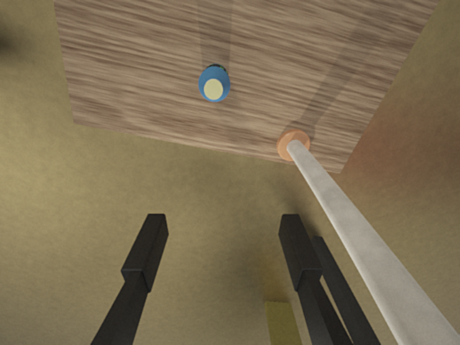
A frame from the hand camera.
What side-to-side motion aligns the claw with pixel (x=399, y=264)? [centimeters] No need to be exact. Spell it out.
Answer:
Eighteen centimetres right.
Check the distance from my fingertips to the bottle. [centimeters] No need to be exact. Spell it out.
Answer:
Twenty-seven centimetres.
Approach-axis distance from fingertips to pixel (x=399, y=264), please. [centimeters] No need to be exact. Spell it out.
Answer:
Five centimetres.
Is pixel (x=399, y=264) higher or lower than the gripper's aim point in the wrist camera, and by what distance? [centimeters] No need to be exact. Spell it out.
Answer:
Eleven centimetres down.
